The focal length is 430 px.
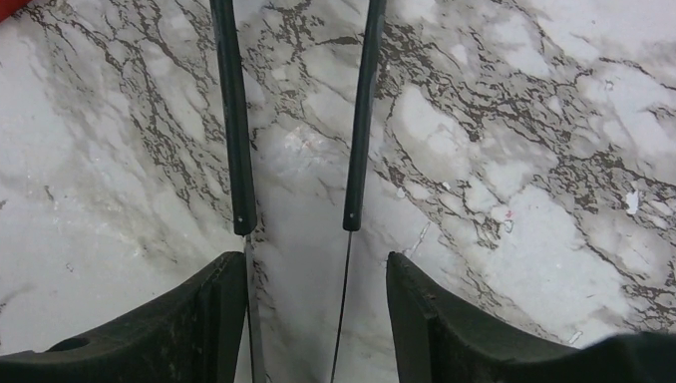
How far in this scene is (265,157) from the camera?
0.531ft

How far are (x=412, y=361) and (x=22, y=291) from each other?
14.8cm

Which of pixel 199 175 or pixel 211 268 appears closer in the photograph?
pixel 211 268

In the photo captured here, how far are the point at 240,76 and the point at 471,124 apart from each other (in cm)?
8.8

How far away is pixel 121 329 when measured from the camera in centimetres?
8.1

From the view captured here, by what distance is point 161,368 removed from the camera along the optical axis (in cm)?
7.3

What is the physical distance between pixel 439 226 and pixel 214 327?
3.69 inches

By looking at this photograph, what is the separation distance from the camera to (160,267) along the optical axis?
0.160 metres

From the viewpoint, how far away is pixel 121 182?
0.159 meters

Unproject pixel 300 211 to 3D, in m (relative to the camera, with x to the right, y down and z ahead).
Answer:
(-0.014, 0.008, 0.163)

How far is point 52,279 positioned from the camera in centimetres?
15.8

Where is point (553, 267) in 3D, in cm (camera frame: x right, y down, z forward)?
(8.4, 3.0, 16.8)

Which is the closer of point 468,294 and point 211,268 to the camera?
point 211,268

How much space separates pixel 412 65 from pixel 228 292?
105 millimetres

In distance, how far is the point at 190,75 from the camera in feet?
0.525

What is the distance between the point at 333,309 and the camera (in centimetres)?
16.4

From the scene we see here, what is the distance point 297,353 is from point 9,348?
0.109 meters

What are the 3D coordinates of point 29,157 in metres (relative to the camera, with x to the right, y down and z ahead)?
(-0.114, -0.013, 0.157)

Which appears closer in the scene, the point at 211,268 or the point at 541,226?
the point at 211,268

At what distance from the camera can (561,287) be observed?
0.168 metres

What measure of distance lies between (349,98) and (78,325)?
0.437ft
